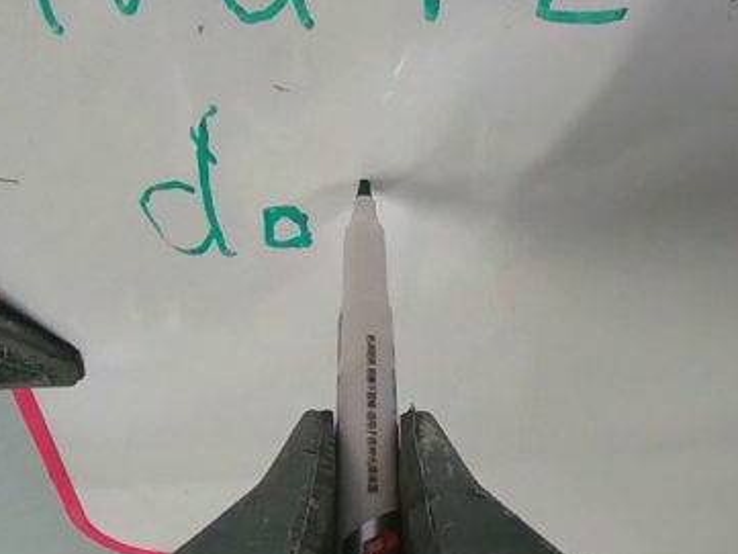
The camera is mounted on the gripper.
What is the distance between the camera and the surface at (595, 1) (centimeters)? The depth is 15.2 centimeters.
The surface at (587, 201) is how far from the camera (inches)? I'd say 7.2 inches.
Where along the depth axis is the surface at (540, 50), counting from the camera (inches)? It's roughly 6.3 inches from the lens.
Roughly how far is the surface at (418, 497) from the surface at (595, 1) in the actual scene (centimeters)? Best guess: 9.3 centimeters.
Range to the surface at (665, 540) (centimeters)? Roughly 27.3 centimeters from the viewpoint.
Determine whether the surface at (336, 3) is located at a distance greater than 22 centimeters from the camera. no
